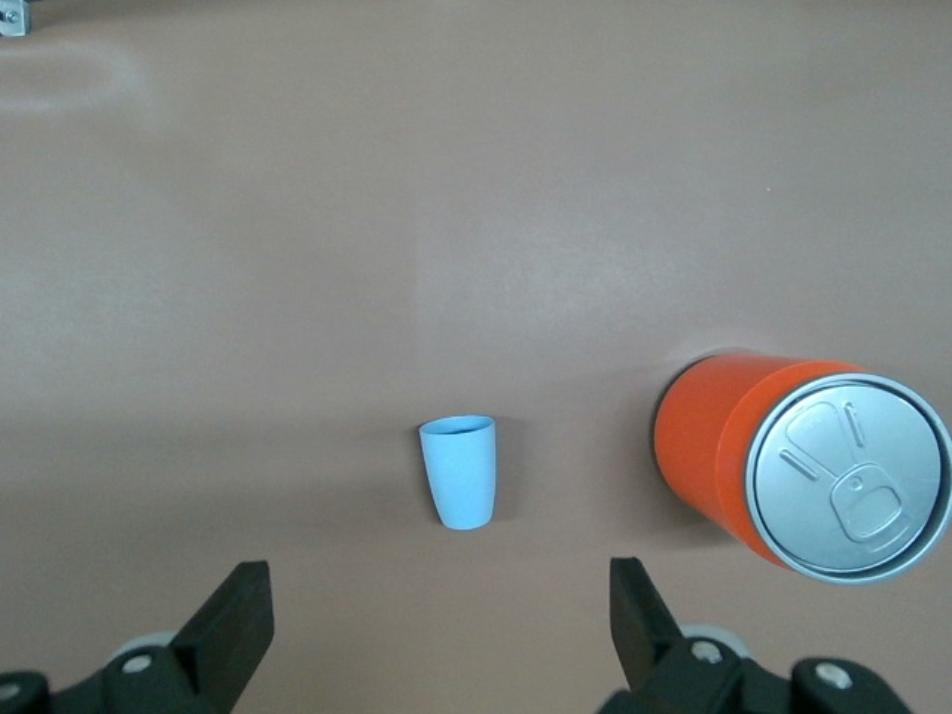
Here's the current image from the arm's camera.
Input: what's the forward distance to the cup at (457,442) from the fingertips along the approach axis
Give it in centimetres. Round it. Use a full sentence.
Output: Counting only the direction the gripper points, the cup at (457,442) is ahead of the jaw tips by 40 cm.
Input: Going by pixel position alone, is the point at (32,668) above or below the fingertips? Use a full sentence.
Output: The point at (32,668) appears below the fingertips in the image.
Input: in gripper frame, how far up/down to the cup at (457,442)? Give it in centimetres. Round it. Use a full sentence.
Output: For the arm to point straight at the cup at (457,442), its up/down shift in the tool frame is 7 cm down.
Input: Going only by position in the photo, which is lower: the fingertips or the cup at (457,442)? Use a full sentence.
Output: The fingertips are lower in the photo.
